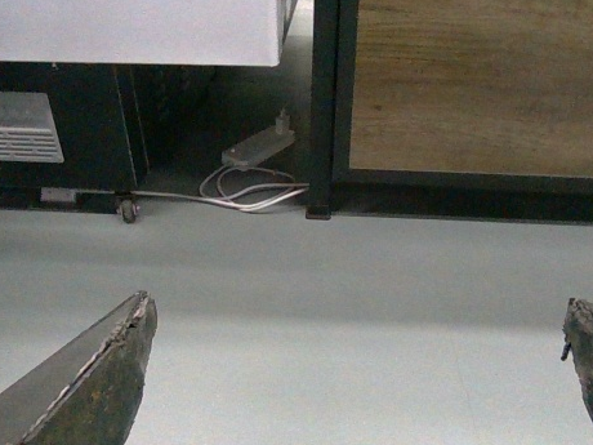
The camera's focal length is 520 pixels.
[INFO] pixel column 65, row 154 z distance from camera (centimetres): 102.2
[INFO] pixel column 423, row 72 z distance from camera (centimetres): 89.0
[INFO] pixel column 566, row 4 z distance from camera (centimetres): 81.1
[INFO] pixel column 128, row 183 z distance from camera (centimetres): 107.1
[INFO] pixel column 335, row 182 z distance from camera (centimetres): 99.9
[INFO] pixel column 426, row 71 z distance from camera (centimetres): 88.8
